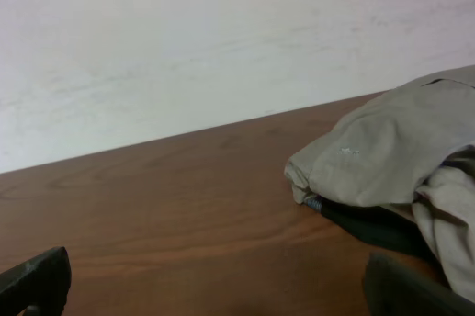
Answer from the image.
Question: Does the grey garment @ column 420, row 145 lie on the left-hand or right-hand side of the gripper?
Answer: It's right for the grey garment @ column 420, row 145.

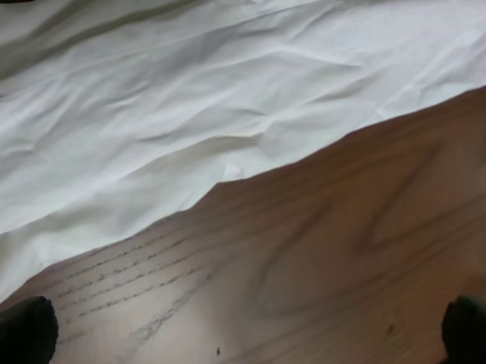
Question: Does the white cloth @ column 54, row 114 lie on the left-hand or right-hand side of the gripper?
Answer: It's left for the white cloth @ column 54, row 114.

